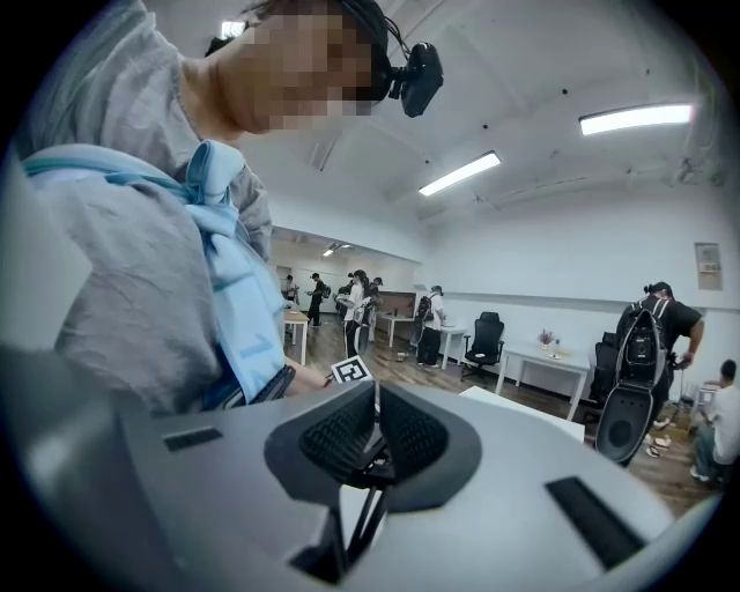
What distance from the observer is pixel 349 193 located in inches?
114.47

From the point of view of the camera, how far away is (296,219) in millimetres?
2549

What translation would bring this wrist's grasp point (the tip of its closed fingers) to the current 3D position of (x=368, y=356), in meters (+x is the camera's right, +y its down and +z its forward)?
(-0.102, 1.163, 3.053)

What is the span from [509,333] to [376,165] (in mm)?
3539

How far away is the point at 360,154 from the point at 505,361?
3476 millimetres

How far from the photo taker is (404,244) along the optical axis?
361.5 centimetres

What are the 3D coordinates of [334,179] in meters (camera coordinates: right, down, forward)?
(-0.691, -1.971, 2.728)

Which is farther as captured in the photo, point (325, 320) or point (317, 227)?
point (325, 320)

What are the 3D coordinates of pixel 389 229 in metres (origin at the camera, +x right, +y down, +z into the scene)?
(0.301, -1.255, 3.392)

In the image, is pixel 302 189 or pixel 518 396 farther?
pixel 302 189

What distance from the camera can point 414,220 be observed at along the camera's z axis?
145.42 inches

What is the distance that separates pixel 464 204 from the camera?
2777 mm

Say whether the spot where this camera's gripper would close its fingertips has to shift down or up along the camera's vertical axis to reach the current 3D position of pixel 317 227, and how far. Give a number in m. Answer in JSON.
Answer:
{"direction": "up", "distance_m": 1.126}

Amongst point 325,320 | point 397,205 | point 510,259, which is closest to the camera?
point 510,259

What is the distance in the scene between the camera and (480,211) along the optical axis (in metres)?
2.864

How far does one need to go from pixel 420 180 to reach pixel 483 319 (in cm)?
270.4

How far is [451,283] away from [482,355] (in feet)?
5.063

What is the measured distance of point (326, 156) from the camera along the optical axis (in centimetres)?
222.3

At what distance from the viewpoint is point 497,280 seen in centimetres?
263.2

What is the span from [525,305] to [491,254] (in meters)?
1.038

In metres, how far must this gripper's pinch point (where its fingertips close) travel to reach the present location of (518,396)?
3.141

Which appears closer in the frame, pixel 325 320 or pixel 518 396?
pixel 518 396

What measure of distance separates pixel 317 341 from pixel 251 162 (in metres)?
3.606

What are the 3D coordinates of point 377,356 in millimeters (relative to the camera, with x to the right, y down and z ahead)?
(65, 1233, 3204)

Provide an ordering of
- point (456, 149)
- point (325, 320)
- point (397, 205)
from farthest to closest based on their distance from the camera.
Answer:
point (325, 320) → point (397, 205) → point (456, 149)

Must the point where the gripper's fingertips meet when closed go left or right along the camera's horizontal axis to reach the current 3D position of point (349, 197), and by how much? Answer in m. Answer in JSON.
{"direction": "left", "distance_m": 0.433}

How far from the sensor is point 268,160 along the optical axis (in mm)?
2154
